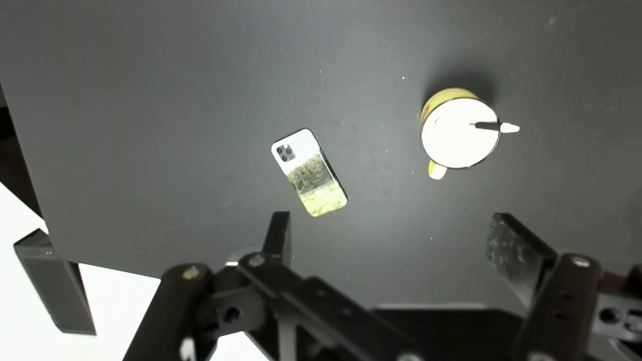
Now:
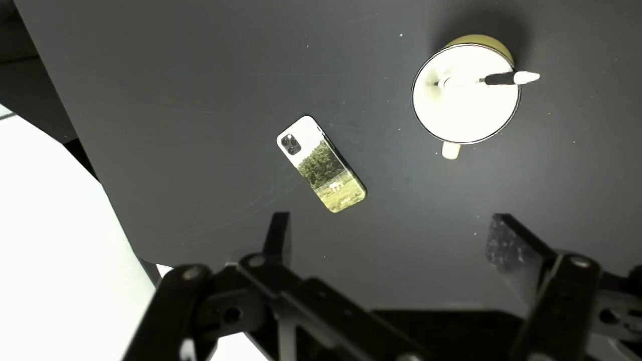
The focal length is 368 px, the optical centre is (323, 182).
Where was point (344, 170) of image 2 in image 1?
[332, 180]
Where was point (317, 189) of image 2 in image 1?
[302, 195]
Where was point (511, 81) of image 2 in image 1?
[498, 129]
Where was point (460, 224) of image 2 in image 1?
[421, 230]
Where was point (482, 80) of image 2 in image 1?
[473, 124]
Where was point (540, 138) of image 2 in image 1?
[490, 168]
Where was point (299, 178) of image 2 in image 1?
[286, 183]
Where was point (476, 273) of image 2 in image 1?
[425, 270]
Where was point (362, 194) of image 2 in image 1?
[344, 202]
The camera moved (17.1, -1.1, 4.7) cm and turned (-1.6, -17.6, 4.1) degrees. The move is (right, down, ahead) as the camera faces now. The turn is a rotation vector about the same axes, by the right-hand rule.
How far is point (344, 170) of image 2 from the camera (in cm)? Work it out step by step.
In image 1: (332, 180)
Lens distortion: small
Without the rotation = (332, 180) rotated by (1.6, 17.6, -4.1) degrees = (449, 164)
Parallax in x = 449 − 344 = 105 px
Pixels from centre = 449 − 323 = 126 px
Depth = (focal length × move right − pixels from centre × move ahead) ÷ parallax = (368 × 17.1 − 126 × 4.7) ÷ 105 = (6292.8 − 592.2) ÷ 105 = 5700.6 ÷ 105 = 54.3 cm
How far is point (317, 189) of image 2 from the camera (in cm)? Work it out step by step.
In image 1: (302, 195)
Lens distortion: small
Without the rotation = (302, 195) rotated by (1.6, 17.6, -4.1) degrees = (418, 182)
Parallax in x = 418 − 317 = 101 px
Pixels from centre = 418 − 323 = 95 px
Depth = (focal length × move right − pixels from centre × move ahead) ÷ parallax = (368 × 17.1 − 95 × 4.7) ÷ 101 = (6292.8 − 446.5) ÷ 101 = 5846.3 ÷ 101 = 57.9 cm
